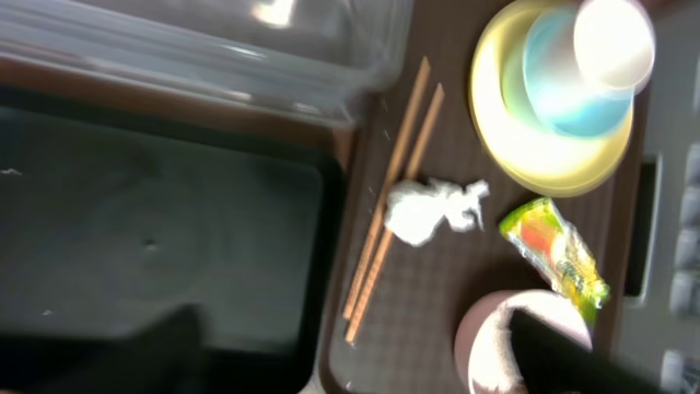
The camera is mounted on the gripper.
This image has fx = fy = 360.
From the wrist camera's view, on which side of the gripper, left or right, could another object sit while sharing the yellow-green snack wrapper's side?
Right
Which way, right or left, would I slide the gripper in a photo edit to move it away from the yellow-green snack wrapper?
Left
